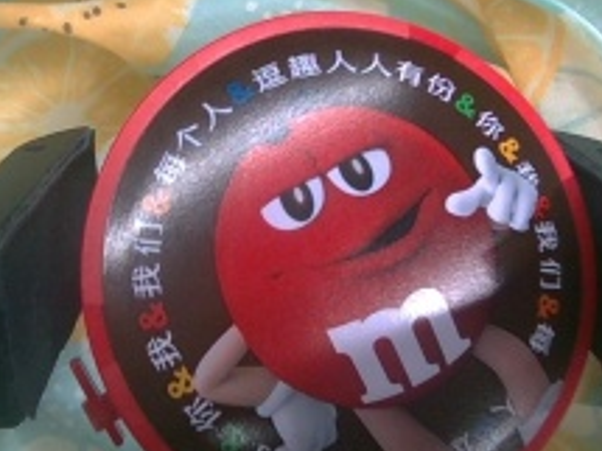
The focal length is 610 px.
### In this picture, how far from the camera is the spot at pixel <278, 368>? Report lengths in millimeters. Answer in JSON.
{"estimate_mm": 65}

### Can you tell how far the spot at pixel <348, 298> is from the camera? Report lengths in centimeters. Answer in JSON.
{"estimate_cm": 6.7}

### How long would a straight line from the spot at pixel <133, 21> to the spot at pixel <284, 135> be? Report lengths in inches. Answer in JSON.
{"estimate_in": 2.3}

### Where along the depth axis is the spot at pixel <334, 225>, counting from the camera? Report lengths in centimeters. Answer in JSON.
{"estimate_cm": 6.7}

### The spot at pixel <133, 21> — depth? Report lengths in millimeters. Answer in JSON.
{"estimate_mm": 110}

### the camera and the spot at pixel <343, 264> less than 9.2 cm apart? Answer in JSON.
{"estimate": true}

